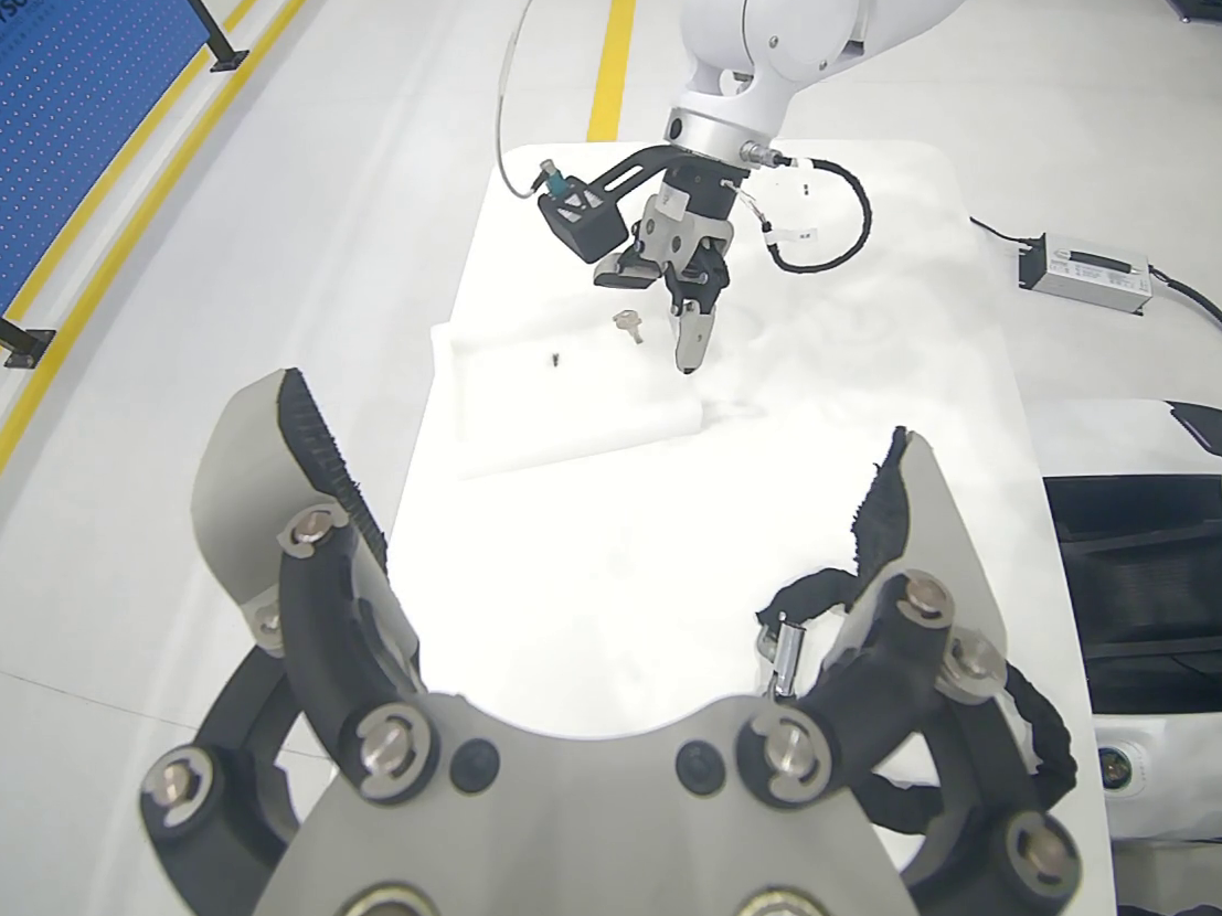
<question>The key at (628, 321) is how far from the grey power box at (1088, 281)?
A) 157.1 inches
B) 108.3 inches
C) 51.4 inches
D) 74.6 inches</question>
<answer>C) 51.4 inches</answer>
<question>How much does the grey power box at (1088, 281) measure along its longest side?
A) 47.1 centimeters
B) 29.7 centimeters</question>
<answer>B) 29.7 centimeters</answer>
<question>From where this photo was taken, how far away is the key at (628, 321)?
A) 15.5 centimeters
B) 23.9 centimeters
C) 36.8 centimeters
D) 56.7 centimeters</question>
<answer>D) 56.7 centimeters</answer>
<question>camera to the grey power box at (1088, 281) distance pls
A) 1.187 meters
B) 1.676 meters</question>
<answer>A) 1.187 meters</answer>
